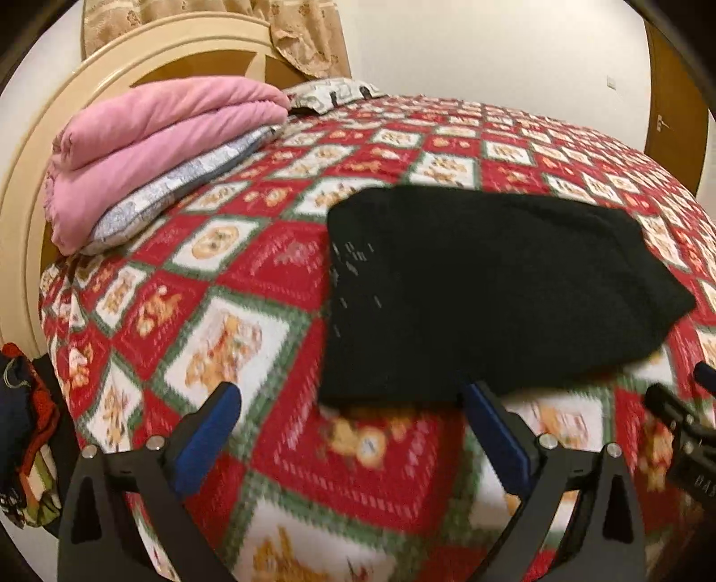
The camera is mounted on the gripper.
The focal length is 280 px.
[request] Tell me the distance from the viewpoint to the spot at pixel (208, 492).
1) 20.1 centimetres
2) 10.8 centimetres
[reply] 2
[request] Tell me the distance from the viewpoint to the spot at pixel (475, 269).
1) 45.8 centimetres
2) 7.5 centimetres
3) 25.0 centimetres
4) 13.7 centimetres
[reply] 4
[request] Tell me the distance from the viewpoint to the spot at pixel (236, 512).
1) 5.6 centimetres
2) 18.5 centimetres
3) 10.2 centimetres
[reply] 3
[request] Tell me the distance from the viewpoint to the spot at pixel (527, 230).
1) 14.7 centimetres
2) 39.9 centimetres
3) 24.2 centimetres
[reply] 1
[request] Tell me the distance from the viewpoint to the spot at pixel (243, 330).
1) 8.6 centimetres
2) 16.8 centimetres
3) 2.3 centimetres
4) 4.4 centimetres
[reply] 2
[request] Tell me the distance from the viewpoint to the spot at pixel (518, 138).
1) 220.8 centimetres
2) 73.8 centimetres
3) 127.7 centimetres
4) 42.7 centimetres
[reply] 4
